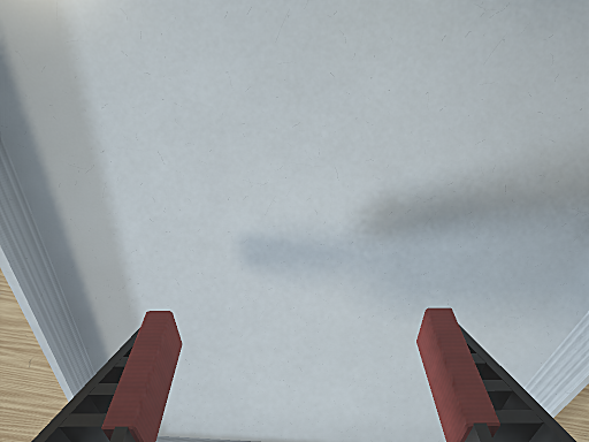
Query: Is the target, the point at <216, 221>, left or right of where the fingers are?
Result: Left.
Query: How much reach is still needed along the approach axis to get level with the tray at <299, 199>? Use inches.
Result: Approx. 1.5 in.
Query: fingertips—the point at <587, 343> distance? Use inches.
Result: Approx. 5.4 in.
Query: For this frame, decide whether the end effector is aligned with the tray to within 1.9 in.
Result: Yes.
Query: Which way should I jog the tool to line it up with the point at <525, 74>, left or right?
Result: Right.
